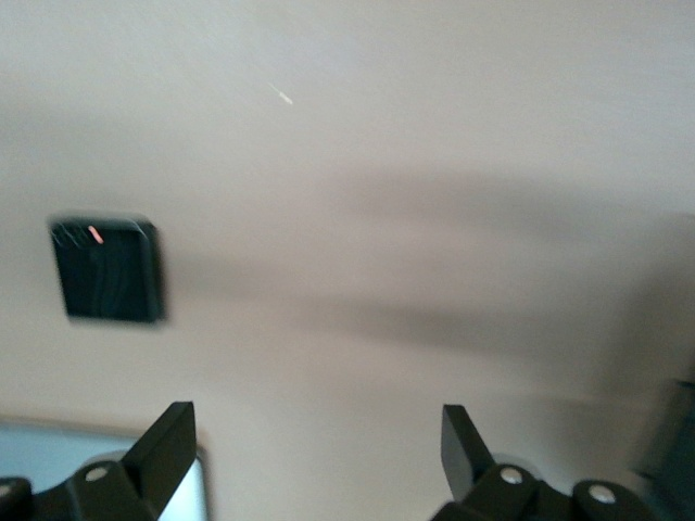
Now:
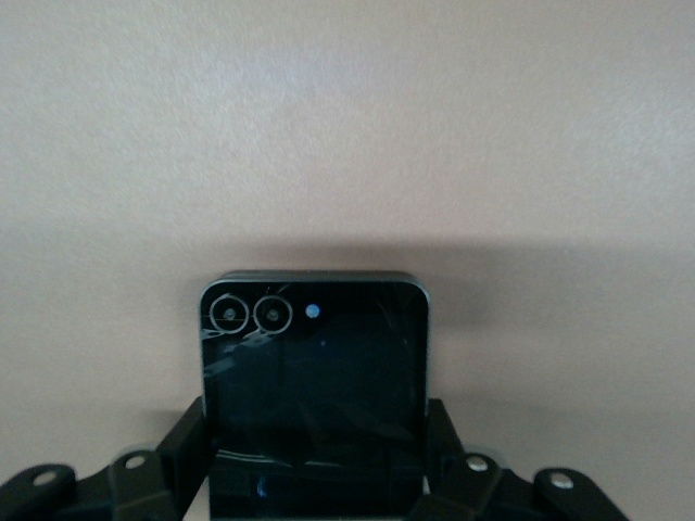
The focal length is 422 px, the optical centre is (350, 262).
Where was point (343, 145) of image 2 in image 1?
[113, 157]
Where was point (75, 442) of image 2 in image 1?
[10, 282]
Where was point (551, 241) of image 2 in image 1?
[216, 211]
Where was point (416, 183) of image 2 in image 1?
[148, 178]
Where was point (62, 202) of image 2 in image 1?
out of view
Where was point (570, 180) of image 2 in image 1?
[223, 182]
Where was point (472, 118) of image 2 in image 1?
[172, 148]
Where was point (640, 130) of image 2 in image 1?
[255, 160]
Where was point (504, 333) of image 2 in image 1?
[197, 253]
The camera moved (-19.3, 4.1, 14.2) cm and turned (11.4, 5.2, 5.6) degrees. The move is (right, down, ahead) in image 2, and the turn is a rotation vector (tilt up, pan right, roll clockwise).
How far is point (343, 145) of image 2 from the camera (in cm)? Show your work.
Match in image 1: (113, 157)
Lens distortion: small
With the camera's turn undone = (113, 157) rotated by (-11.4, -5.2, -5.6) degrees = (61, 266)
Parallax in x = 61 - 343 = -282 px
Pixels from centre = 61 - 350 = -289 px
Depth = (focal length * move right - pixels from centre * move ahead) / parallax = (422 * (-19.3) - (-289) * 14.2) / (-282) = (-8144.6 - (-4103.8)) / (-282) = -4040.8 / (-282) = 14.3 cm
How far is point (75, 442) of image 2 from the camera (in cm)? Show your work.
Match in image 1: (10, 282)
Lens distortion: small
With the camera's turn undone = (10, 282) rotated by (-11.4, -5.2, -5.6) degrees = (-66, 414)
Parallax in x = -66 - 75 = -141 px
Pixels from centre = -66 - 350 = -416 px
Depth = (focal length * move right - pixels from centre * move ahead) / parallax = (422 * (-19.3) - (-416) * 14.2) / (-141) = (-8144.6 - (-5907.2)) / (-141) = -2237.4 / (-141) = 15.9 cm
